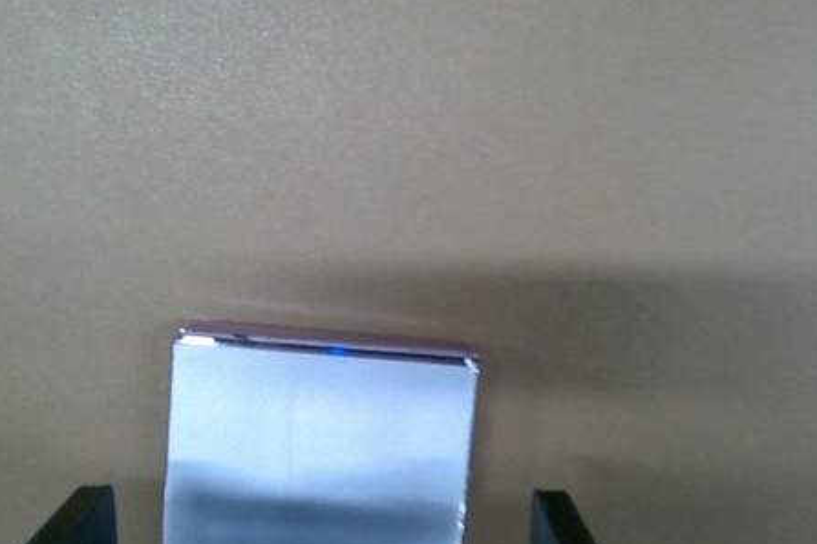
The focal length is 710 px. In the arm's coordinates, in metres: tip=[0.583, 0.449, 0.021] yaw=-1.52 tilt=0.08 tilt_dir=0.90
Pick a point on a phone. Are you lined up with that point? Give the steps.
Phone: pixel (320, 504)
Spot straight below the gripper: (336, 488)
Offset right in the image ≈ -0.003 m
Offset up in the image ≈ -0.004 m
Image right, in the arm's axes = (cos(yaw), sin(yaw)) = (cos(-1.52), sin(-1.52)) = (0.051, -0.999)
Image up, in the arm's axes = (-sin(yaw), cos(yaw)) = (0.999, 0.051)
Move = offset right · image right + offset up · image up = -0.003 · (0.051, -0.999) + (-0.004) · (0.999, 0.051) = (-0.004, 0.003) m
New position = tip + move = (0.583, 0.449) + (-0.004, 0.003) = (0.579, 0.452) m
Distance to move = √((-0.004)² + 0.003²) = 0.005 m
Lined up (within 0.02 m)? 0.005 < 0.02, so yes
